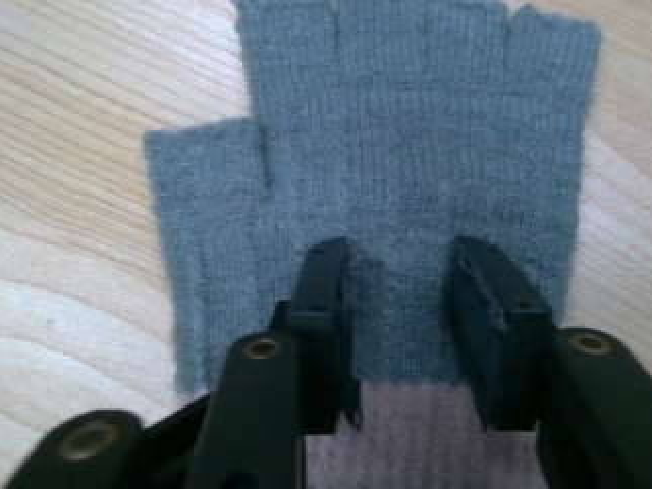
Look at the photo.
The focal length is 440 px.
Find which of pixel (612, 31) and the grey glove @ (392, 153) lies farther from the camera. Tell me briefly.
Farther: pixel (612, 31)
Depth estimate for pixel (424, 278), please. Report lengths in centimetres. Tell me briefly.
About 9.4 centimetres.
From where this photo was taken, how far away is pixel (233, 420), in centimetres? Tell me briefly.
5.5 centimetres from the camera.
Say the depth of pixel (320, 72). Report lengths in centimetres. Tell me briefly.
Roughly 10.0 centimetres.
